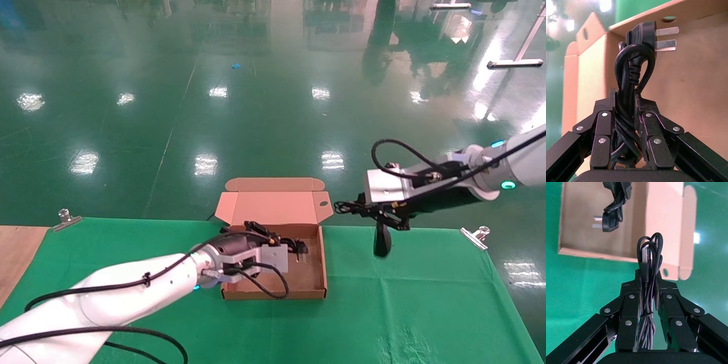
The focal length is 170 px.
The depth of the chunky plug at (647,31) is 14.2 cm.
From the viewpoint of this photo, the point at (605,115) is 11.8 cm away.
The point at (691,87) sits 23.1 cm from the camera.
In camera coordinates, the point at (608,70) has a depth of 29.1 cm.
